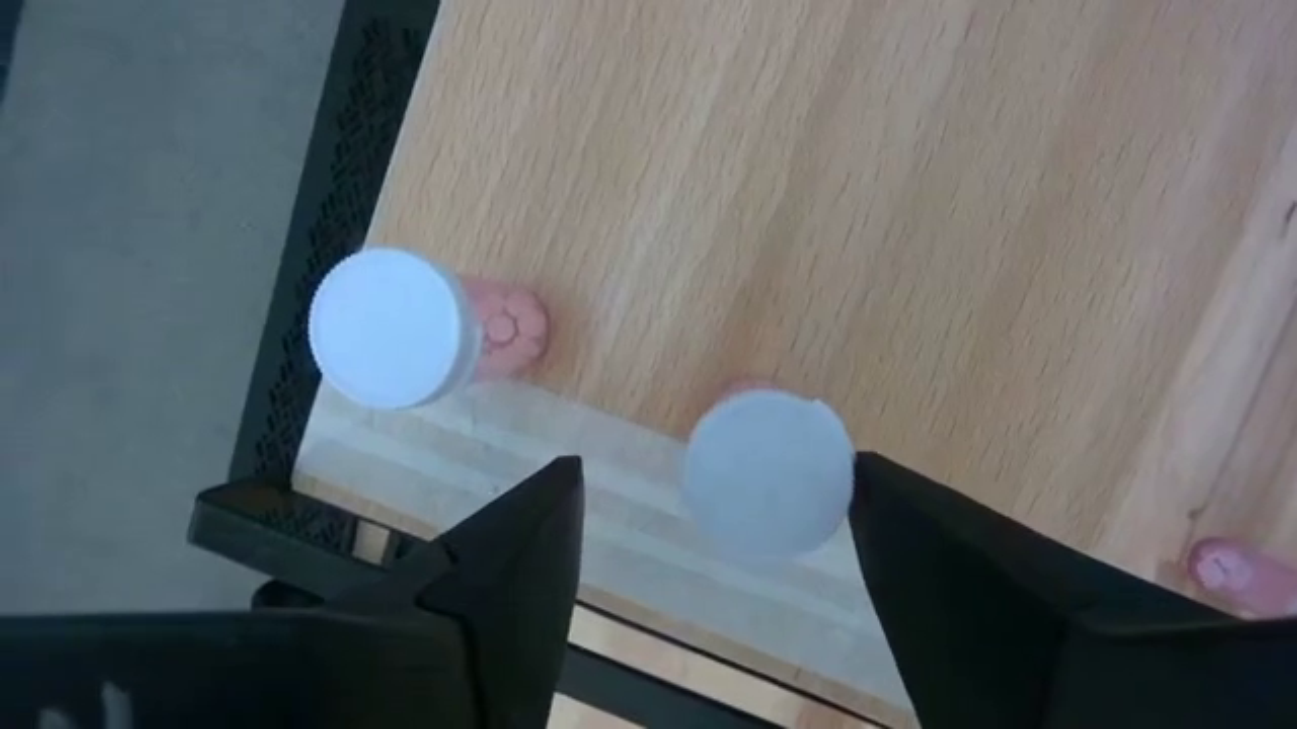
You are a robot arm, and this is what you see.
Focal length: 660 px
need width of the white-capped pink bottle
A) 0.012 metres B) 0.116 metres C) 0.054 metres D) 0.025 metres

D

